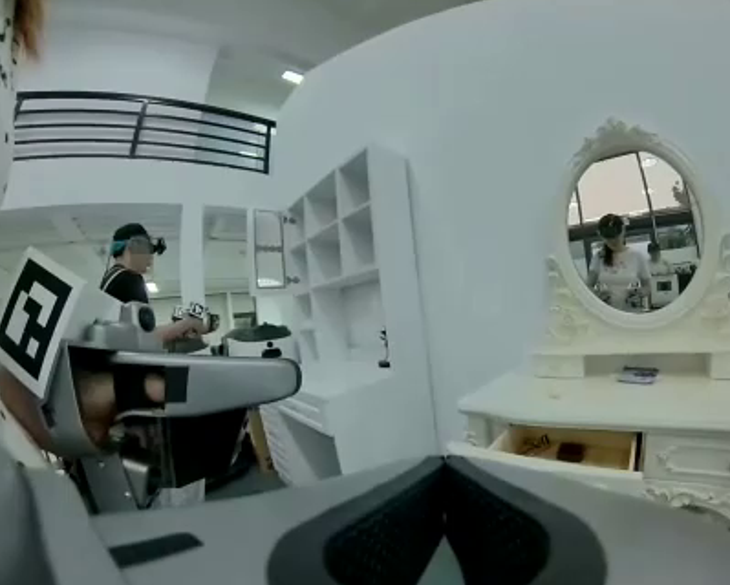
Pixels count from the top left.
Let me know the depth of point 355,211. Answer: 1.42 meters.
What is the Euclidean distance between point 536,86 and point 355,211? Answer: 1.01 meters.
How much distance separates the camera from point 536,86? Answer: 0.86 meters.
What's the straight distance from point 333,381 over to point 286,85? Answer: 3.52 meters.
